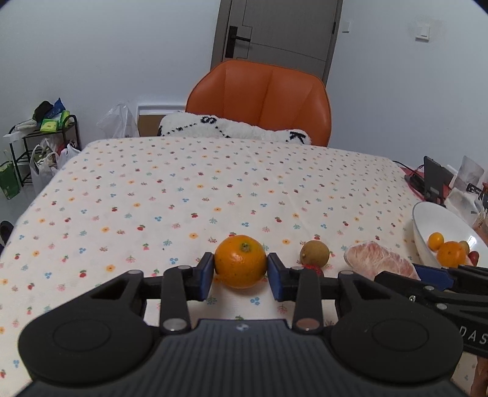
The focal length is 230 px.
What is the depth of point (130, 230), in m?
0.196
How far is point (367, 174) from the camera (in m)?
0.390
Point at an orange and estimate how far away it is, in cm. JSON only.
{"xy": [239, 258], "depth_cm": 14.4}
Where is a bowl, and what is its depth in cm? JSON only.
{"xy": [431, 218], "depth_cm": 25.3}
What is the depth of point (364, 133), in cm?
118.3
